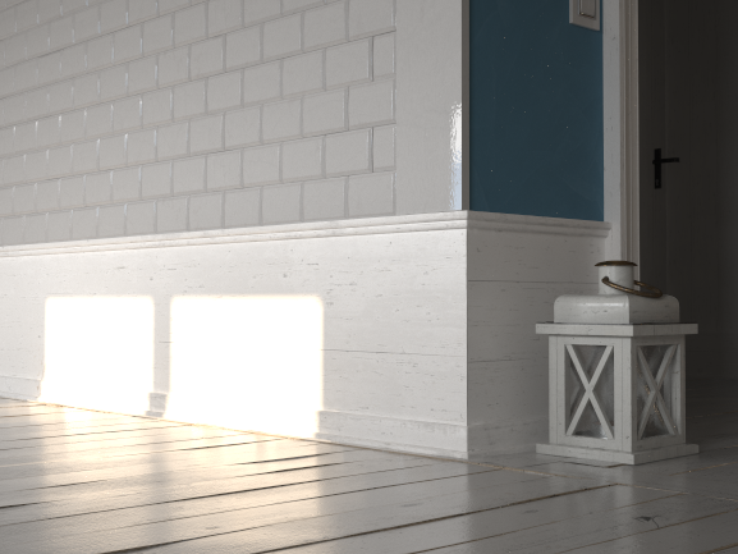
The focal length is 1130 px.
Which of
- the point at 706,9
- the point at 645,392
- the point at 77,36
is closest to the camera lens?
the point at 645,392

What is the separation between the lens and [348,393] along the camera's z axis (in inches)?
120

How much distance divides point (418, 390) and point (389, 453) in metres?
0.17

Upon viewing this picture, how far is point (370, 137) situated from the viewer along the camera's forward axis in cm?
297

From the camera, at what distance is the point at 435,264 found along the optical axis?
9.22ft

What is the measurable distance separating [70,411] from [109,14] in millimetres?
1381

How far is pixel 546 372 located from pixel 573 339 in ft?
0.70

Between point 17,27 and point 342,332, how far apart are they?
2267 mm

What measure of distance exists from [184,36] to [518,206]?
4.48ft

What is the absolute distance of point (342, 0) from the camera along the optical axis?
3.06 m

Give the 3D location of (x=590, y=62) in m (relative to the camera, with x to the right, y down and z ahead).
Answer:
(0.61, -0.59, 3.08)

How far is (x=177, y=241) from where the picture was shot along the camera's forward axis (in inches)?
144

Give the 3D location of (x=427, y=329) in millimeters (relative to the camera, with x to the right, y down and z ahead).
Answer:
(148, 131, 2827)

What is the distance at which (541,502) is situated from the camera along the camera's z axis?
213 cm

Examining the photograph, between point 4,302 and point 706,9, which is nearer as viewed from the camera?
point 4,302

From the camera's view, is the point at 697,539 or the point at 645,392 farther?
the point at 645,392

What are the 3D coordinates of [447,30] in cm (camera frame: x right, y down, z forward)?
(19, -61, 276)

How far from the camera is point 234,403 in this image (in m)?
3.41

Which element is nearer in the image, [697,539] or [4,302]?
[697,539]

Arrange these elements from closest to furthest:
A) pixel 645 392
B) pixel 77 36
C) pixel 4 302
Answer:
pixel 645 392
pixel 77 36
pixel 4 302

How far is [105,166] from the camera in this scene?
157 inches

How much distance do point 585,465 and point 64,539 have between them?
1241 millimetres

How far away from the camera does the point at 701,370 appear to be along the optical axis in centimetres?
561
